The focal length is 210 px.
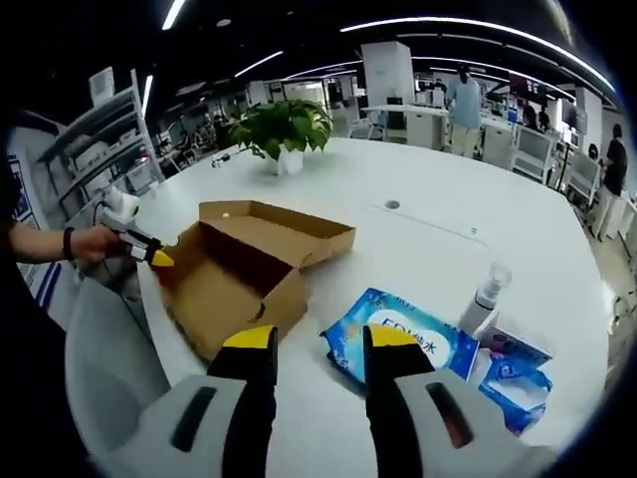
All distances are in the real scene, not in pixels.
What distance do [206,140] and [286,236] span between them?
235.42 inches

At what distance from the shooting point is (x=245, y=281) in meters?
0.35

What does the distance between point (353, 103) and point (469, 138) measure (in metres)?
3.81

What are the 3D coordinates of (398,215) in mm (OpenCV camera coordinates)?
(181, -46, 456)

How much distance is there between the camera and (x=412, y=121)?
246.9cm

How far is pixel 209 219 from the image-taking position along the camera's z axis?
0.44 metres

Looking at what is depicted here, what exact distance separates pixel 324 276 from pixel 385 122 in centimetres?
439.1

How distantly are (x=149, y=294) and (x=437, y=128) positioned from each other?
3420 millimetres

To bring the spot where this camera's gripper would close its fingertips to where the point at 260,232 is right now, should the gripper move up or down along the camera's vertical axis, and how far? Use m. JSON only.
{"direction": "up", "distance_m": 0.062}

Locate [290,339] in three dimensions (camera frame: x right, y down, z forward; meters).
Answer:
(-0.041, 0.145, 0.268)

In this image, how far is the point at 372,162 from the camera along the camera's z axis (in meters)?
0.74

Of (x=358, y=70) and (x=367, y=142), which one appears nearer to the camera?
(x=367, y=142)

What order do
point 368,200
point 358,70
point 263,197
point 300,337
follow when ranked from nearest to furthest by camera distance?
point 300,337 → point 368,200 → point 263,197 → point 358,70

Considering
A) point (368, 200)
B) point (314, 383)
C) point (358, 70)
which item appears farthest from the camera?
point (358, 70)

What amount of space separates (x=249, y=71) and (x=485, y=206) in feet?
22.01

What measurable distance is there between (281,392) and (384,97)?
5634mm

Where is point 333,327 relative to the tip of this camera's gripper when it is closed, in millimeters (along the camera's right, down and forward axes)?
(5, 47, 92)

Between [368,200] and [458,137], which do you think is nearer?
[368,200]

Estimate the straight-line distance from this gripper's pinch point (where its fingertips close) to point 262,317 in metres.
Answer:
0.12

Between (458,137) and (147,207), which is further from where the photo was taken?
(458,137)

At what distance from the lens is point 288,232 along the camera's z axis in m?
0.42

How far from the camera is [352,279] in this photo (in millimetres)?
339

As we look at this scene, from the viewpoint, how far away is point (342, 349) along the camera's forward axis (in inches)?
8.23

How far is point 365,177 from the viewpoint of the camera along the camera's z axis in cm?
64.0

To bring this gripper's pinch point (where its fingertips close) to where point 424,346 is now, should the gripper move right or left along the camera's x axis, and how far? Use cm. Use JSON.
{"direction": "right", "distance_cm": 10.7}

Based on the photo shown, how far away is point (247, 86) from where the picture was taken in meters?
4.74

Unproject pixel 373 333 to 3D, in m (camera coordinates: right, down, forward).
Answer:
(0.026, 0.047, 0.091)
